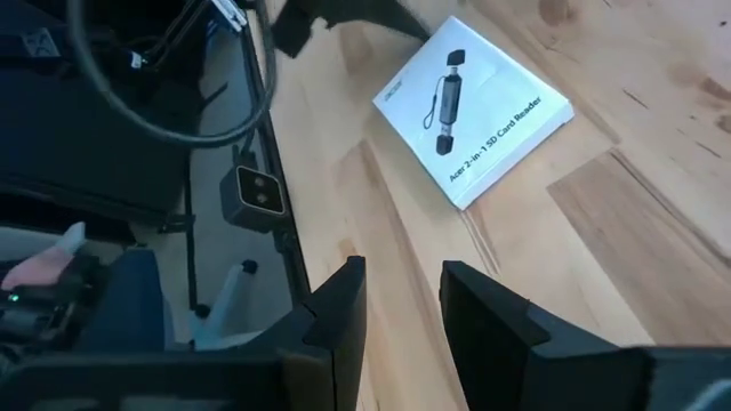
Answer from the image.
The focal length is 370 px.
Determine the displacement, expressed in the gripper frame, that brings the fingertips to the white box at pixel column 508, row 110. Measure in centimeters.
6.9 to the right, 3.3 up, 12.9 forward
